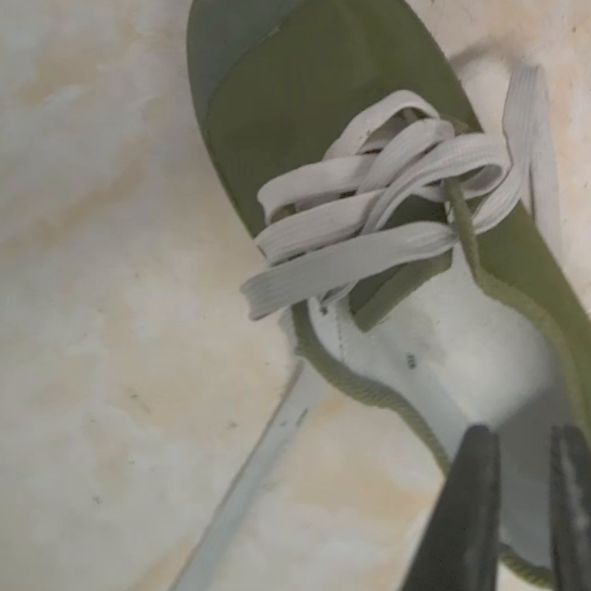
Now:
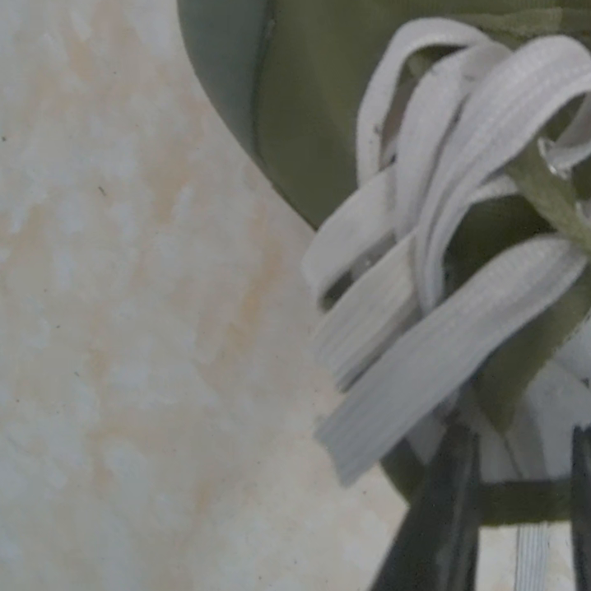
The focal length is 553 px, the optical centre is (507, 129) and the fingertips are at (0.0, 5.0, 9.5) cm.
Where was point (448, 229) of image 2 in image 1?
[401, 197]
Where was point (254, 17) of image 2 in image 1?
[269, 21]
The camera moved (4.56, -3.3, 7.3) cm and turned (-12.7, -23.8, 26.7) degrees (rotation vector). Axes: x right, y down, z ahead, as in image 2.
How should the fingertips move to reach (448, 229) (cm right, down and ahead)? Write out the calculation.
Match in image 1: (401, 197)
Lens distortion: small
Corrected for the turn = (401, 197) rotated by (12.7, 23.8, -26.7) degrees = (640, 63)
Shift in x = 640 - 448 = 192 px
Pixels from centre = 640 - 507 = 133 px
Depth = (focal length * move right - pixels from centre * move ahead) / shift = (553 * 4.56 - 133 * 7.3) / 192 = (2521.68 - 970.9) / 192 = 1550.78 / 192 = 8.1 cm
Right of the camera = (x - centre x) * depth / focal length = (448 - 507) * 8.1 / 553 = -0.9 cm
Down from the camera = (y - centre y) * depth / focal length = (229 - 129) * 8.1 / 553 = 1.5 cm
From the fingertips = (right, down, depth) - fingertips = (-0.9, 1.5, 8.1) - (0.0, 5.0, 9.5) = (-0.9, -3.5, -1.4) cm
Between the fingers? no
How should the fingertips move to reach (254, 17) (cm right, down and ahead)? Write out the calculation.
Match in image 1: (269, 21)
Lens distortion: small
Corrected for the turn = (269, 21) rotated by (12.7, 23.8, -26.7) degrees = (451, -29)
Shift in x = 451 - 254 = 197 px
Pixels from centre = 451 - 507 = -56 px
Depth = (focal length * move right - pixels from centre * move ahead) / shift = (553 * 4.56 - (-56) * 7.3) / 197 = (2521.68 - (-408.8)) / 197 = 2930.48 / 197 = 14.9 cm
Right of the camera: about -6.8 cm
Down from the camera: about -2.8 cm
From the fingertips = (right, down, depth) - fingertips = (-6.8, -2.8, 14.9) - (0.0, 5.0, 9.5) = (-6.8, -7.8, 5.4) cm
Between the fingers? no
